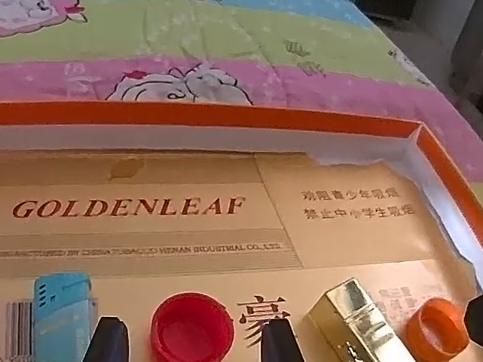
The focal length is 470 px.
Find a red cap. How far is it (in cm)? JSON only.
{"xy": [191, 325], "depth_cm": 17.4}
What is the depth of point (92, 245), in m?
0.20
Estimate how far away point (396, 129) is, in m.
0.27
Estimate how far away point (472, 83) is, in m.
1.35
